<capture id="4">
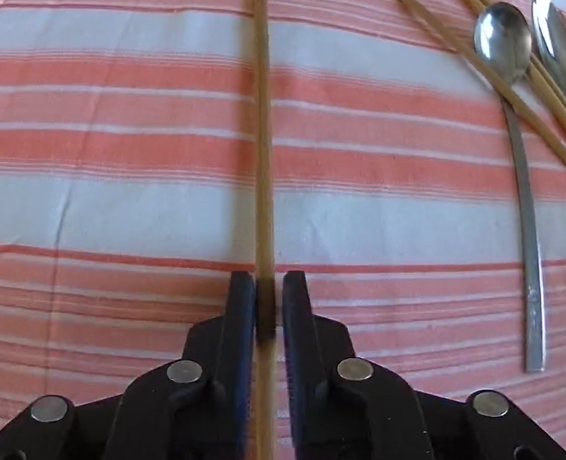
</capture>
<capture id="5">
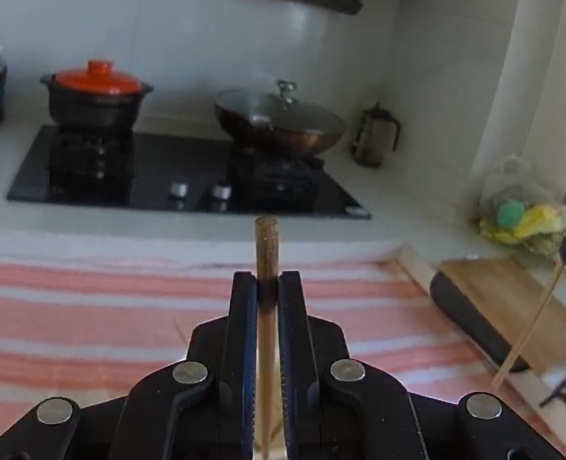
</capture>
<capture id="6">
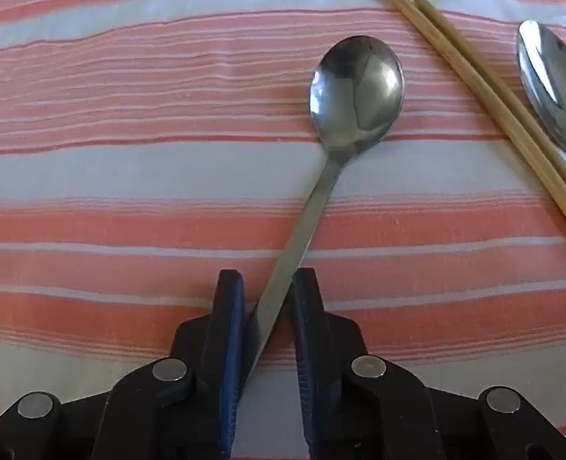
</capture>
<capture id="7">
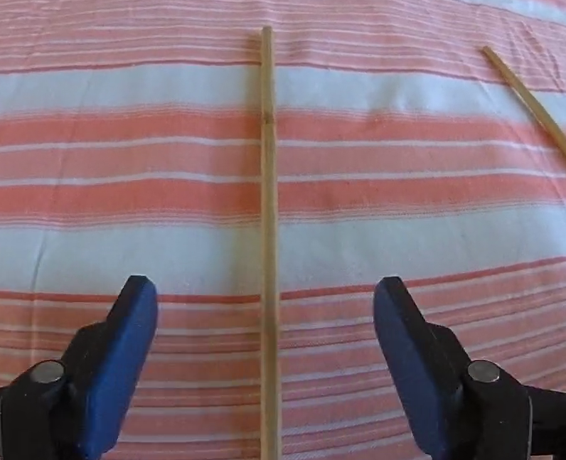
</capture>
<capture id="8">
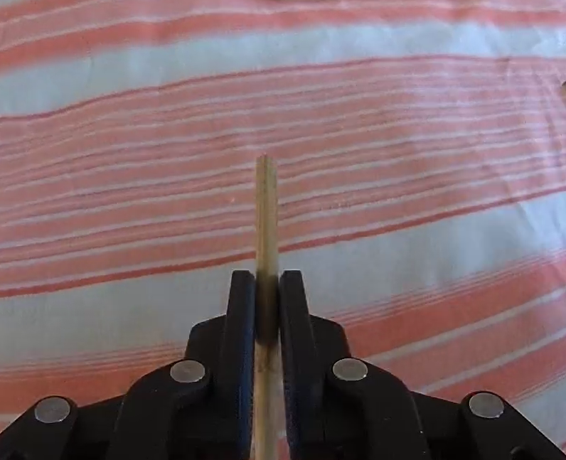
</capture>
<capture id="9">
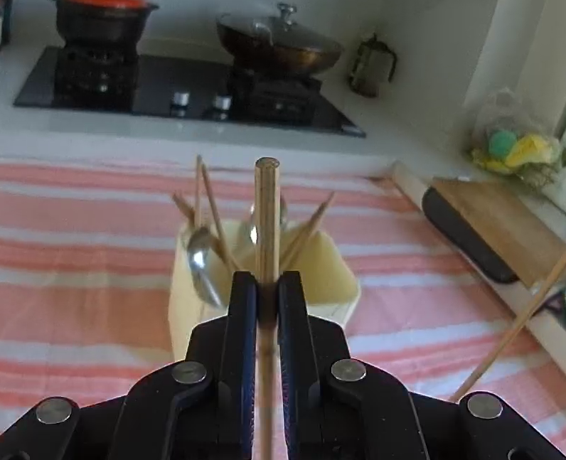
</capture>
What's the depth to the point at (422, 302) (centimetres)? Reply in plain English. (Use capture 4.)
The point at (422, 302) is at a depth of 14.2 cm.

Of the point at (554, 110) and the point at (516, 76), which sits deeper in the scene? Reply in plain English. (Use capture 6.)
Of the point at (554, 110) and the point at (516, 76), the one farther from the camera is the point at (516, 76).

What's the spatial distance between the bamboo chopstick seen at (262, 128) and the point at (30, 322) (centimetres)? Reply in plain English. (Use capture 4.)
A string stretched from the bamboo chopstick seen at (262, 128) to the point at (30, 322) would measure 10.0 cm.

